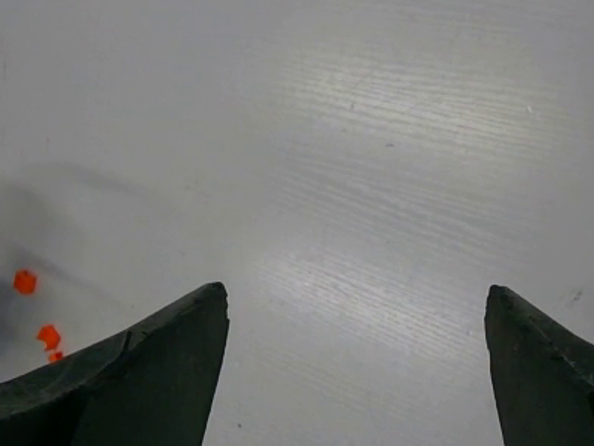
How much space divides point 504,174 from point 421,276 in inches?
2.99

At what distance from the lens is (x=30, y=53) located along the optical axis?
1.741 feet

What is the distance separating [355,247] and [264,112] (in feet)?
0.36

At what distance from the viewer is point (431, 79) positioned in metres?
0.33

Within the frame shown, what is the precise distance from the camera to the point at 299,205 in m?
0.38

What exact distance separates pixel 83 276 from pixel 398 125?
0.31 metres

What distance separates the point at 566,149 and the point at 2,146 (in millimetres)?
485

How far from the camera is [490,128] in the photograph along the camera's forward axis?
308mm

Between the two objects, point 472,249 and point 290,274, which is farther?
point 290,274

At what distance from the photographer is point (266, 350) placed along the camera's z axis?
16.01 inches

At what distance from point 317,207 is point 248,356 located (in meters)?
0.12

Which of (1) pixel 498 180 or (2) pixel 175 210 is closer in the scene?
(1) pixel 498 180

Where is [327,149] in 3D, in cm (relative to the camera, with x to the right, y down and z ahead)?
(2.0, -4.5, 36.8)

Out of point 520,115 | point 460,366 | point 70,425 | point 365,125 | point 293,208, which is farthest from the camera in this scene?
point 293,208

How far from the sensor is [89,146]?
49.6 centimetres

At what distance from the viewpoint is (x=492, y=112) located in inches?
12.09

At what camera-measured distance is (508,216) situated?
1.002 ft

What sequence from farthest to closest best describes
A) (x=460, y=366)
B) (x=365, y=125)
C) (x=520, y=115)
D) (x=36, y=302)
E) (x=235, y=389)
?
(x=36, y=302) > (x=235, y=389) > (x=365, y=125) > (x=460, y=366) > (x=520, y=115)

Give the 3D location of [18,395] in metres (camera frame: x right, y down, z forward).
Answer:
(-0.037, 0.023, 0.085)

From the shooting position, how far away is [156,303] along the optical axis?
46.5 cm

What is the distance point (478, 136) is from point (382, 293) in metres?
0.11

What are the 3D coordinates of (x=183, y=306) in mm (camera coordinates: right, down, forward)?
(-24, 18, 128)

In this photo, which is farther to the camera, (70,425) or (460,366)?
(460,366)
